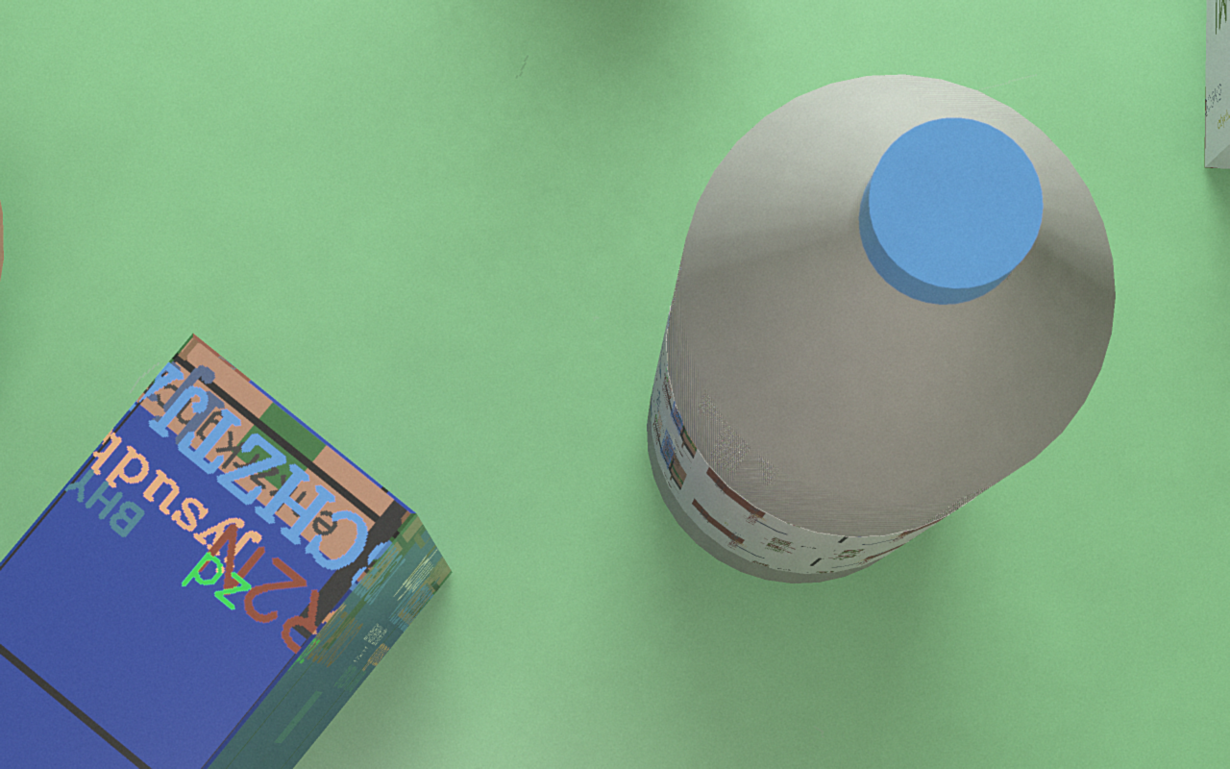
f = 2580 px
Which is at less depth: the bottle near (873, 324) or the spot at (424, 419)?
The bottle near (873, 324)
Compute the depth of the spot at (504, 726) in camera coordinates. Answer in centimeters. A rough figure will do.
74 centimeters
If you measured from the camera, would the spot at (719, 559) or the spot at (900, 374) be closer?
The spot at (900, 374)
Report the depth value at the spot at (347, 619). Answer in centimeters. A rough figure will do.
59 centimeters
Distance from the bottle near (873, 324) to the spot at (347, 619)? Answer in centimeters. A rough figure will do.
18 centimeters
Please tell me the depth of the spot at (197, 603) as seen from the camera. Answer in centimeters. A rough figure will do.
56 centimeters
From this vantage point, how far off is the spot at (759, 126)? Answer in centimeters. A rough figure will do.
52 centimeters
